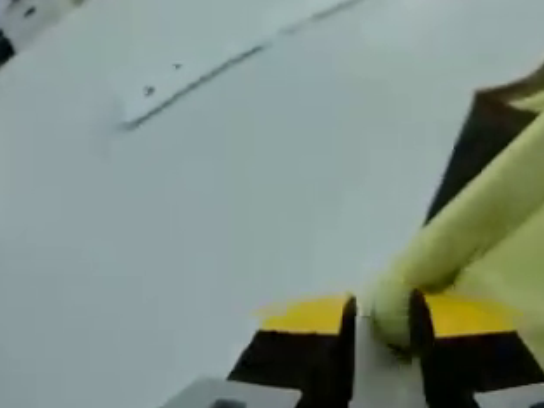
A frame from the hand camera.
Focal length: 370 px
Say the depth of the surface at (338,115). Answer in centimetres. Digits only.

20.0

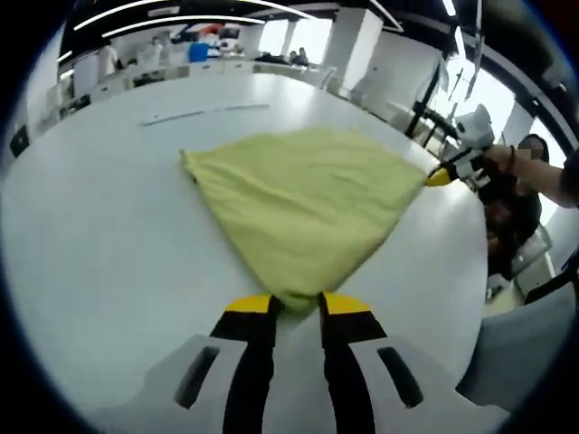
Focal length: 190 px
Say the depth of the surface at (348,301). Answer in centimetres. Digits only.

9.8

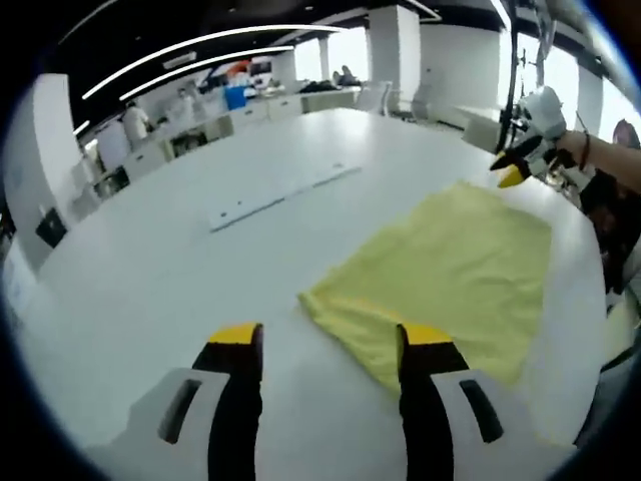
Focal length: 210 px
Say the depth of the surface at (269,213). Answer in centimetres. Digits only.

29.7

